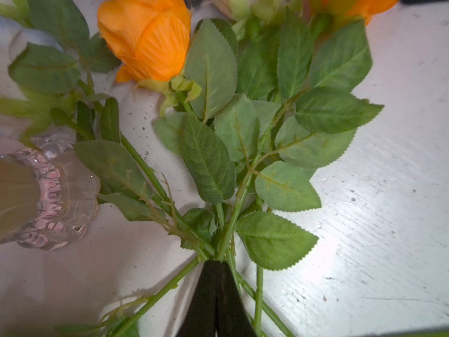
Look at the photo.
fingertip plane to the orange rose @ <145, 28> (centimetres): 8.6
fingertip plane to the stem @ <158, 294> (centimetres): 3.0
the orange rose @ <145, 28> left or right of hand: left
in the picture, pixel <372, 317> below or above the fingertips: below
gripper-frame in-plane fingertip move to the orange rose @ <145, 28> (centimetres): left 4.5 and up 10.7
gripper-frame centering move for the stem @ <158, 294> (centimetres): left 4.5 and down 6.7
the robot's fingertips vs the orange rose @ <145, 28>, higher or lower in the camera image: lower
